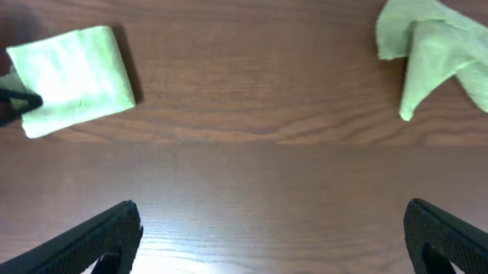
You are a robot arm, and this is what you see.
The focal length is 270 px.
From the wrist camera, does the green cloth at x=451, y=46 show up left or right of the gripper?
Pretty sure it's right.
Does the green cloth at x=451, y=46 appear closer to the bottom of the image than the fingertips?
No.
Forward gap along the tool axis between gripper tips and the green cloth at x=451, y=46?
12.7 inches or so.
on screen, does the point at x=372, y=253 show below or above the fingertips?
In the picture, the point at x=372, y=253 is below the fingertips.
